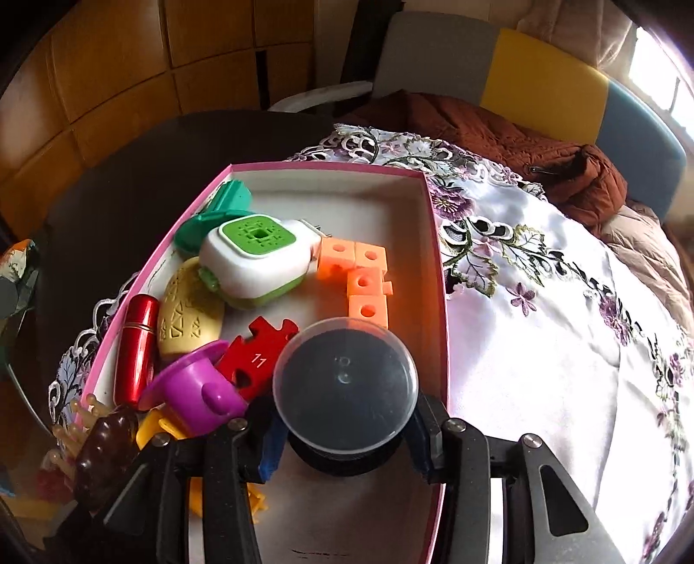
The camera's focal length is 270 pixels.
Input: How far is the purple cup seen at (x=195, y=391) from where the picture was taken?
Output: Approximately 94 mm.
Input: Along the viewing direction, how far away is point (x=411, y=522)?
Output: Approximately 91 mm.
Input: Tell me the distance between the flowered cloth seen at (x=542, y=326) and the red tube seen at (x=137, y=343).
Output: Approximately 271 mm.
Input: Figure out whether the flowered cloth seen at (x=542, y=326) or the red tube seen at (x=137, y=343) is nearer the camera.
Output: The red tube.
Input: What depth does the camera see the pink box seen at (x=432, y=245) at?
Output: Approximately 162 mm.
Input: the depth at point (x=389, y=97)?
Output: Approximately 611 mm.
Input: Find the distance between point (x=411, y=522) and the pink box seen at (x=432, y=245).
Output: Approximately 158 mm.
